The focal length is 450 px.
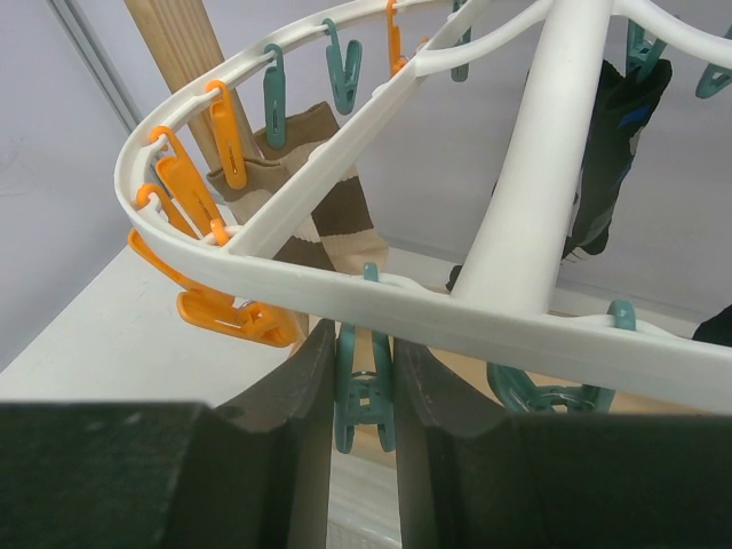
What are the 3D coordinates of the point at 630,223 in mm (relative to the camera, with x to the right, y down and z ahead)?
(332, -68, 580)

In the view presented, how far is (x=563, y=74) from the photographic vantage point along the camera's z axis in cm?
18.3

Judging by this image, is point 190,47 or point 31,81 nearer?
point 190,47

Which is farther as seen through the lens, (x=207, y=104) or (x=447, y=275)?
(x=447, y=275)

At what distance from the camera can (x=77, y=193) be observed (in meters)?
0.804

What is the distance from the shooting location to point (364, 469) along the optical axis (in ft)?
1.797

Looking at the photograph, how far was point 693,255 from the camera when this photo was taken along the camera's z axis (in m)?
0.578

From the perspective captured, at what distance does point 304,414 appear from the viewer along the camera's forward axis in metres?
0.077

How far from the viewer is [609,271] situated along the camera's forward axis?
0.651 metres

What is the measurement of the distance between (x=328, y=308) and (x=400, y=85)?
0.439ft

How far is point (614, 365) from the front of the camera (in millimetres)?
99

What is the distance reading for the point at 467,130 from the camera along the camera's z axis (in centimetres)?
56.4

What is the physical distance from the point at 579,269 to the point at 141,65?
0.786m

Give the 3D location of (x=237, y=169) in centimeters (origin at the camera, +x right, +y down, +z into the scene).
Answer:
(-8.9, -6.9, 28.9)

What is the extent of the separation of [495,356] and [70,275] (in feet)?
3.118

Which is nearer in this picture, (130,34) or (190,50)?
(190,50)

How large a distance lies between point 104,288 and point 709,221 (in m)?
0.928
